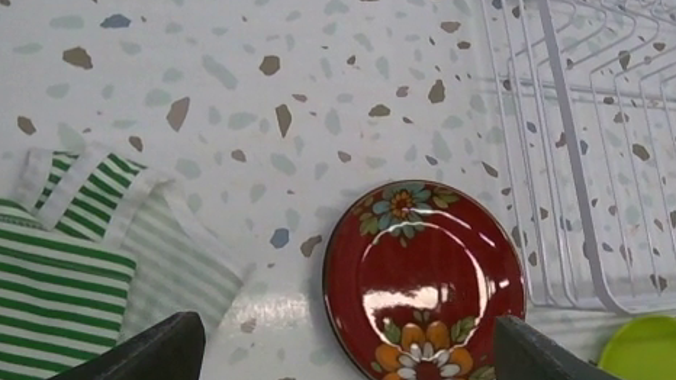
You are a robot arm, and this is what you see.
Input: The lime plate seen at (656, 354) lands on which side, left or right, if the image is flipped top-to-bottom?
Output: right
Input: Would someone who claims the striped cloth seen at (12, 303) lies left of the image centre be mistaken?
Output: no
